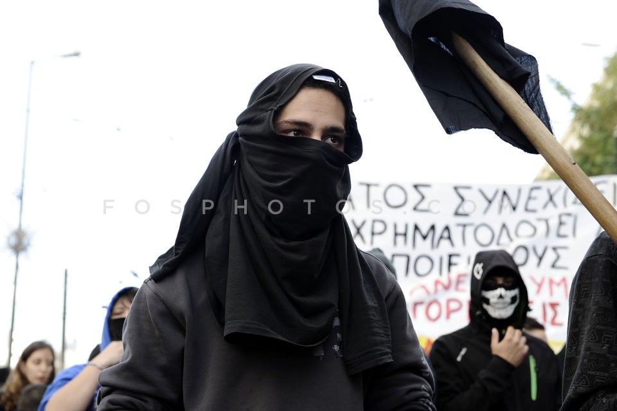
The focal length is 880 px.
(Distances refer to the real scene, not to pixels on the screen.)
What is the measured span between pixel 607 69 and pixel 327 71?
65.4ft

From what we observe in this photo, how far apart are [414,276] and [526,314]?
264 centimetres

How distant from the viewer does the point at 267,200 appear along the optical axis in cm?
240

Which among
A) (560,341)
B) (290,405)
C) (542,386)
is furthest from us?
(560,341)

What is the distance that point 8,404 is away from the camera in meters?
6.18

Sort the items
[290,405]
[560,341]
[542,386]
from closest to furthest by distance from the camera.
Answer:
[290,405]
[542,386]
[560,341]

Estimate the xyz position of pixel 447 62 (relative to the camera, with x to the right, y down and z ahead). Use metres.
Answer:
(0.39, -0.40, 2.51)

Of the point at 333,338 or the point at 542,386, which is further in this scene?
the point at 542,386

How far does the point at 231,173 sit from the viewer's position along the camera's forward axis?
8.38 feet

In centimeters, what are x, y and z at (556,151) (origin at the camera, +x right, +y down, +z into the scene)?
(59, -13, 211)

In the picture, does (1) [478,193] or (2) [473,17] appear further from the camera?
(1) [478,193]

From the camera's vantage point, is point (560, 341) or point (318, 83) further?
point (560, 341)

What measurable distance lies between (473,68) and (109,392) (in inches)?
50.6

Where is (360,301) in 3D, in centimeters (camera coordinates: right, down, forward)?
(14, 26, 241)

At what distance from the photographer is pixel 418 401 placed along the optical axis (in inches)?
94.3

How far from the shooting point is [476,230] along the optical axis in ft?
26.2

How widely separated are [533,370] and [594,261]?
9.16 ft

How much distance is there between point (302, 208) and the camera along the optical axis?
7.90ft

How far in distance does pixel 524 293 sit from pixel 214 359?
328cm

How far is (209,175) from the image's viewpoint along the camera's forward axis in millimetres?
2482

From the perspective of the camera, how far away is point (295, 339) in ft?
7.50

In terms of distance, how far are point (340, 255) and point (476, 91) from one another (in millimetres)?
591

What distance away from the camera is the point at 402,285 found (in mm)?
7672
